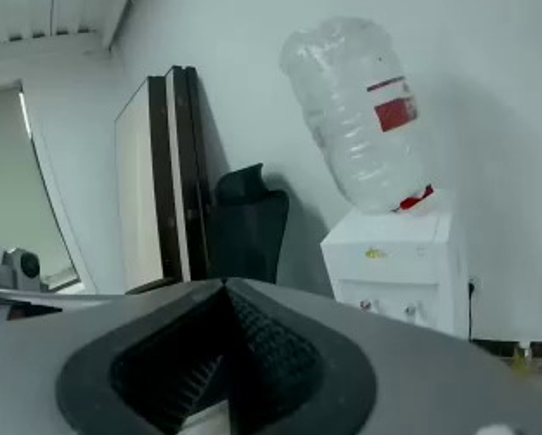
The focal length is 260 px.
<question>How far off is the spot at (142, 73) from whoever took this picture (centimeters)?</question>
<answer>181.5</answer>
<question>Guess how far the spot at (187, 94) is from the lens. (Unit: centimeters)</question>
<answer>136.1</answer>
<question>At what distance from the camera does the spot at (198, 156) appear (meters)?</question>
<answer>1.421</answer>
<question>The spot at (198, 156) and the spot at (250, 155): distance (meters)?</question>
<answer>0.305</answer>
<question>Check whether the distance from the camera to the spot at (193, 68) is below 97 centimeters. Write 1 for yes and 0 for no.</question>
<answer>0</answer>
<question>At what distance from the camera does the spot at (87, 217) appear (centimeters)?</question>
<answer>204.4</answer>
